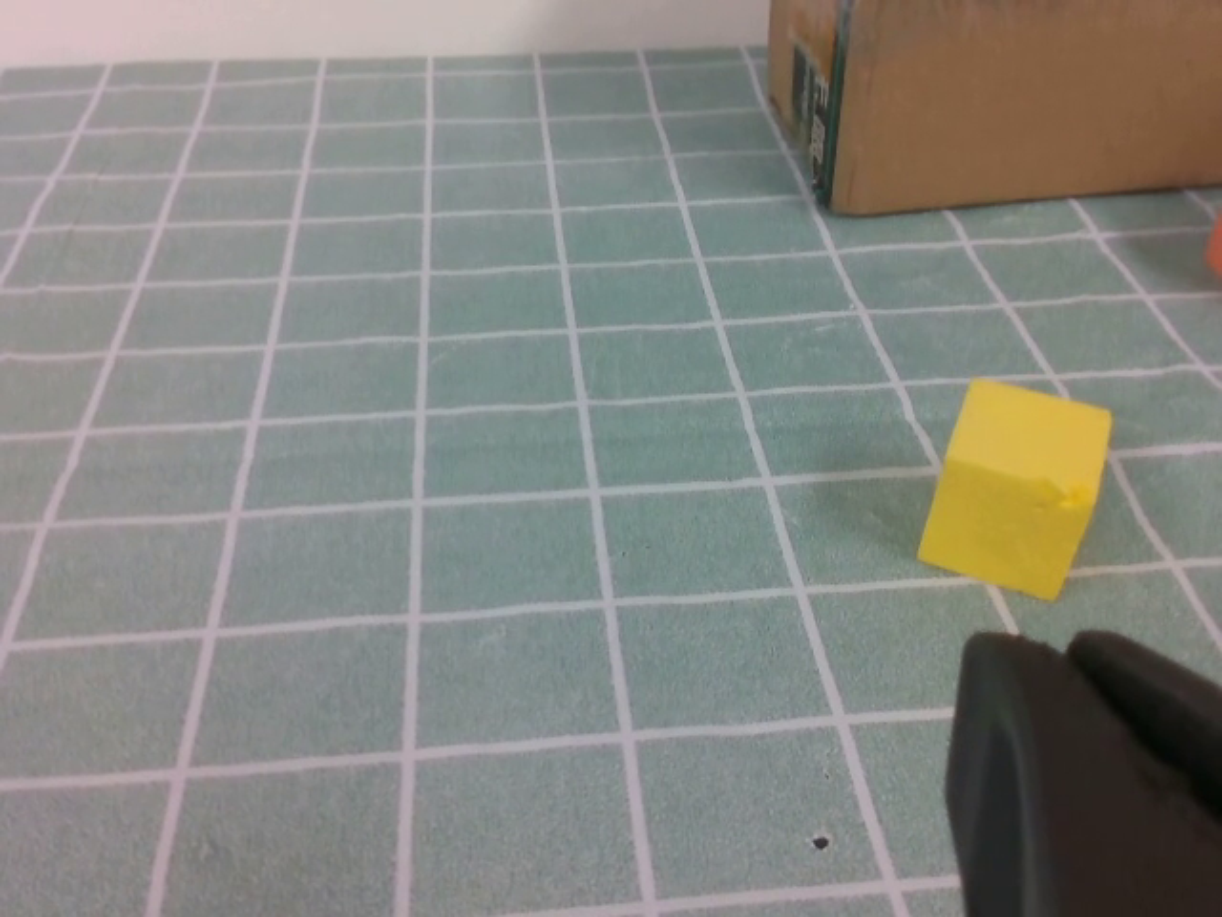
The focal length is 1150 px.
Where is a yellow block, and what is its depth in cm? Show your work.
Pixel: (1016, 497)
Edges: (991, 582), (1045, 395)
Span in pixels = √((1045 − 991)² + (582 − 395)²) = 195 px
Real span ≈ 4.9 cm
Distance from the camera = focal length × real span / span in pixels = 1150 × 4.9 / 195 = 28.9 cm
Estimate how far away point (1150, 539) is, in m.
0.304
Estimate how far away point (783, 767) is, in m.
0.254
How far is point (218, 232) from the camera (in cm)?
42.9
